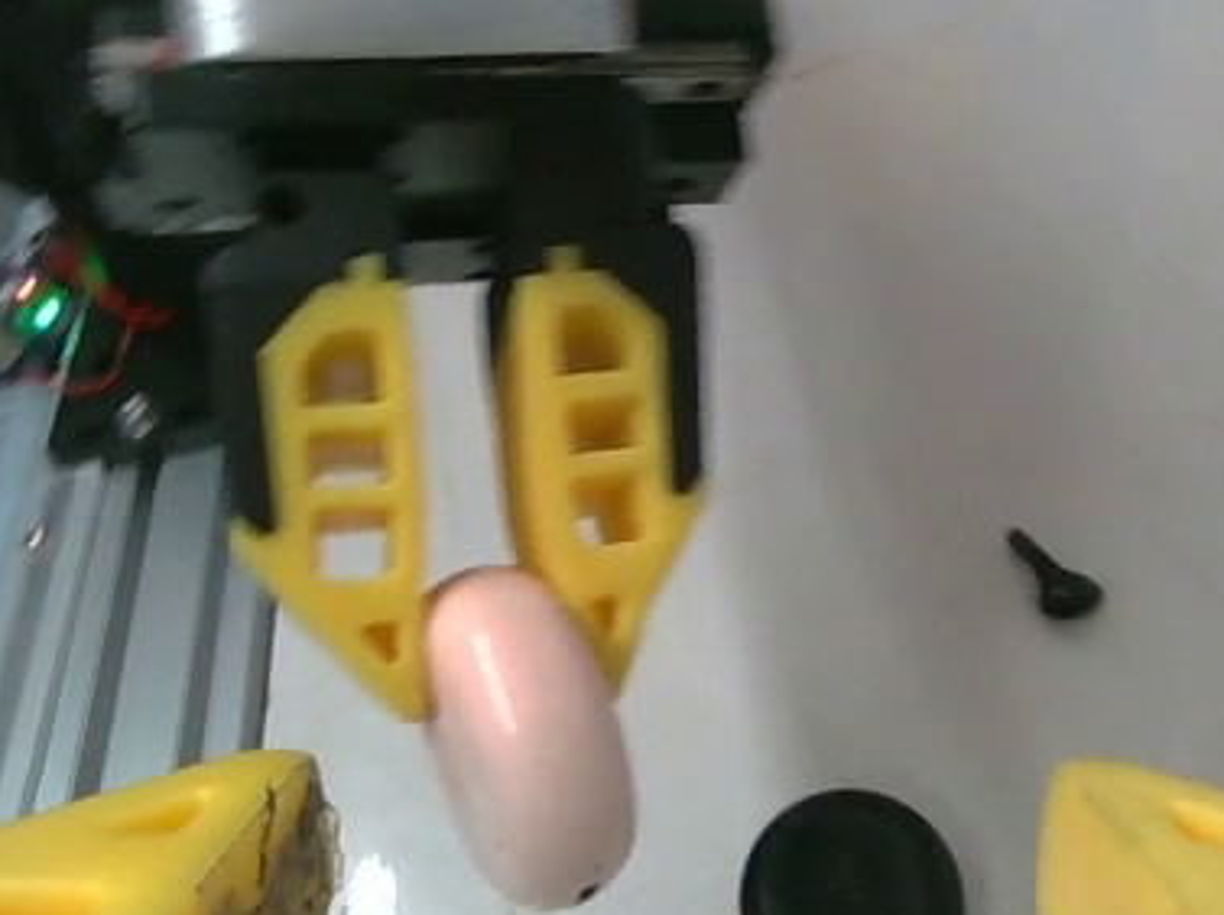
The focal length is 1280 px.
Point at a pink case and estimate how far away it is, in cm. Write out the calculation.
Position in the image: (527, 731)
Edge pixels: (488, 569), (566, 907)
Size in pixels = sqrt((566 - 488)^2 + (907 - 569)^2) = 347 px
True size: about 4.5 cm
Depth = focal length * true size / size in pixels = 1280 * 4.5 / 347 = 16.6 cm
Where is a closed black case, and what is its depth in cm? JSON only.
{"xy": [852, 900], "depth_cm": 27.3}
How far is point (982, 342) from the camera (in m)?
0.407
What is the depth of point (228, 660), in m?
0.370
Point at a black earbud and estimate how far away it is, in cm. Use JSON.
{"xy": [1053, 579], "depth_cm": 32.8}
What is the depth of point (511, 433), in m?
0.186
